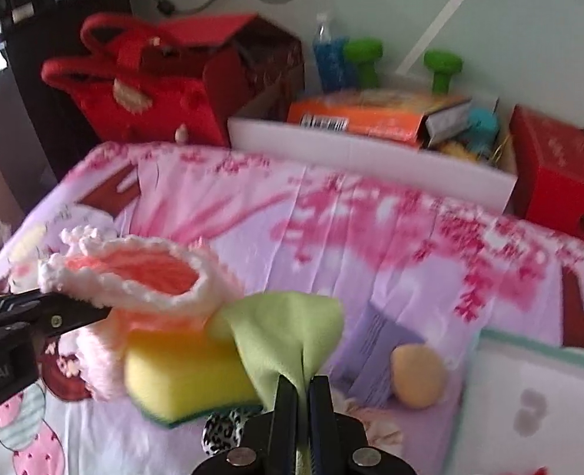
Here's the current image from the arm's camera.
1. need distance pixel (178,435) to pixel (523,244)
Answer in mm. A rough figure will do. Answer in JSON.
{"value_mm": 403}
2. Which of pixel (523,244) and pixel (50,446) is the camera farther from? Answer in JSON.
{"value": "pixel (523,244)"}
3. depth check: pixel (86,294) vs pixel (178,435), which is farther
Answer in JSON.
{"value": "pixel (178,435)"}
4. what is distance of pixel (445,280) to the camera
Answer in mm. A rough figure will do. Answer in JSON.
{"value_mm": 329}
